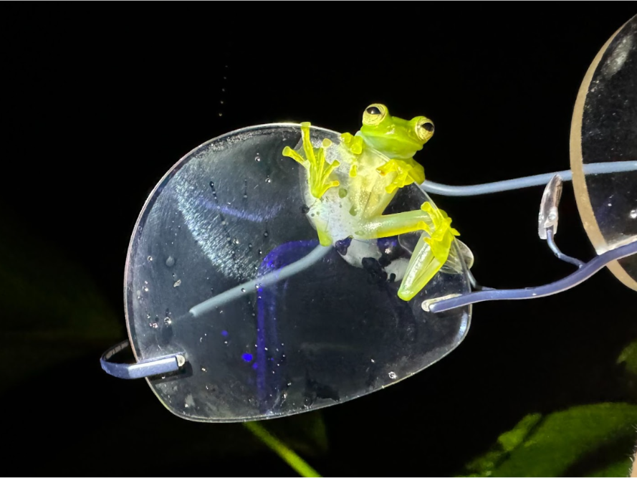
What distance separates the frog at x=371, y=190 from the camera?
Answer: 9.9cm.
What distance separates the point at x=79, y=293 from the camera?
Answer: 13.0cm.
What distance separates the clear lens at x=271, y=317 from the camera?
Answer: 10.4cm.
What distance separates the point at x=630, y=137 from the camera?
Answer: 10.2cm.
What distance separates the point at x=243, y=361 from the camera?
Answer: 10.5cm.
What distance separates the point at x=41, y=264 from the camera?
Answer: 12.7cm.
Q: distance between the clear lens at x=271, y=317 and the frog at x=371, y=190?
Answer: 2.4cm.
